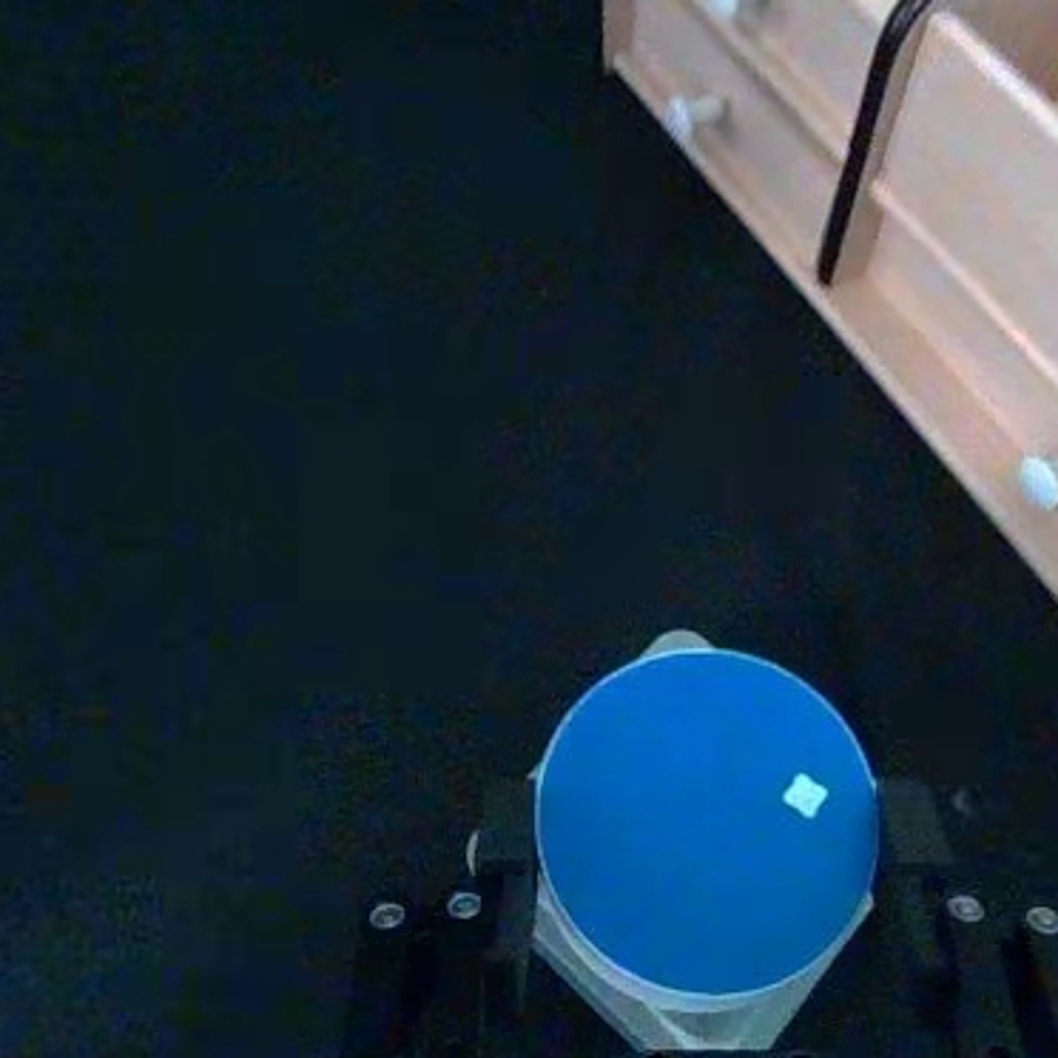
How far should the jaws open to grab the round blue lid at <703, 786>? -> 1.8 in.
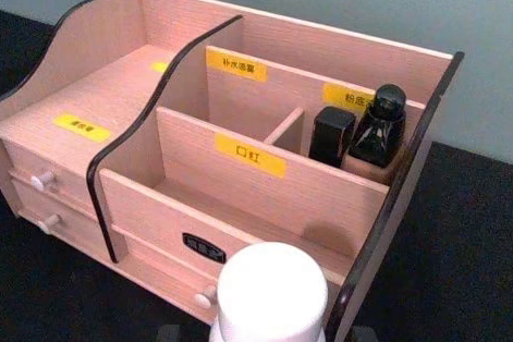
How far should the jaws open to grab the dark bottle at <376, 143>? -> 0.9 in.
